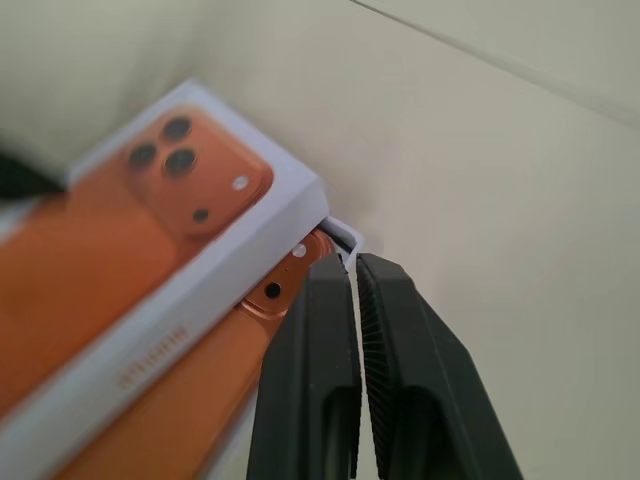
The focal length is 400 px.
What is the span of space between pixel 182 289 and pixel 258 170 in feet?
0.188

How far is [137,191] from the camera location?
16.6 centimetres

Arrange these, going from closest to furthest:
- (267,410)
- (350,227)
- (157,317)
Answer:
1. (267,410)
2. (157,317)
3. (350,227)

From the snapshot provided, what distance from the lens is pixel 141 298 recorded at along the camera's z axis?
0.468 feet

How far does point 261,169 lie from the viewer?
16.5cm

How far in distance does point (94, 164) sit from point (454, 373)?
175 mm

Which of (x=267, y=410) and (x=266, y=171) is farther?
(x=266, y=171)

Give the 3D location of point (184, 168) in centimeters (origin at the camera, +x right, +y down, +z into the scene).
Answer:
(-5.6, -3.1, 17.0)

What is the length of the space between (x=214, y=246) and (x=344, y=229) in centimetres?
6.0

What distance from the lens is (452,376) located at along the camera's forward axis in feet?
0.198

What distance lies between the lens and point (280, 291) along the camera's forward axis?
169 millimetres

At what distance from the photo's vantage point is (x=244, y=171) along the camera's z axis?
16.6cm

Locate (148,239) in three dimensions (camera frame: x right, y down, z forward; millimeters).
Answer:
(-65, 0, 155)

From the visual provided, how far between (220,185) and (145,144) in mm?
44

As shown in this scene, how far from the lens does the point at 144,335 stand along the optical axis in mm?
138

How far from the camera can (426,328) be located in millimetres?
67

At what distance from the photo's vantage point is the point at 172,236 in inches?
6.10

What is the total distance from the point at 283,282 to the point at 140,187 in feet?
0.239

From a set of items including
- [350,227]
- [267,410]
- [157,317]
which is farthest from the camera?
[350,227]

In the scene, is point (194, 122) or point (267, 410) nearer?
point (267, 410)

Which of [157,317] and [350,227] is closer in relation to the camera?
[157,317]

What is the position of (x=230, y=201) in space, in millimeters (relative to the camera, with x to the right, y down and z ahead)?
(-34, -15, 160)

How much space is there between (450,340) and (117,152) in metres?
0.167
